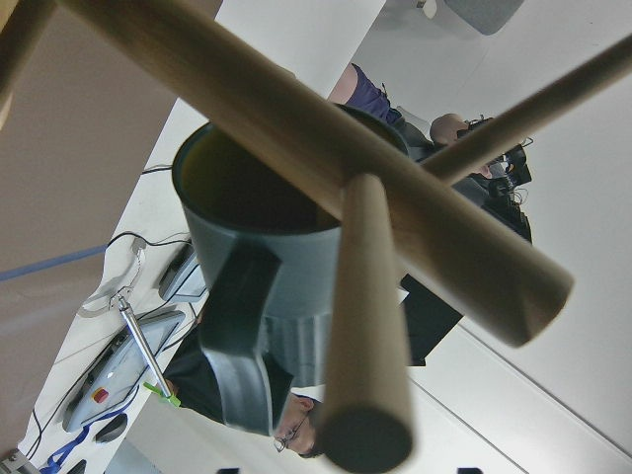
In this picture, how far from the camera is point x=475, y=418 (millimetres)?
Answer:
2405mm
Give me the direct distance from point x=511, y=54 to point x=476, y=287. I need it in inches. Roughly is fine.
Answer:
83in
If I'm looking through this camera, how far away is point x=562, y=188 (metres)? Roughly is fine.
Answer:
1.97m
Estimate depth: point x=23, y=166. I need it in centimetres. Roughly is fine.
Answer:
34cm
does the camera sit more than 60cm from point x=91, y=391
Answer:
yes
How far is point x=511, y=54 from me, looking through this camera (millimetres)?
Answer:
1900mm
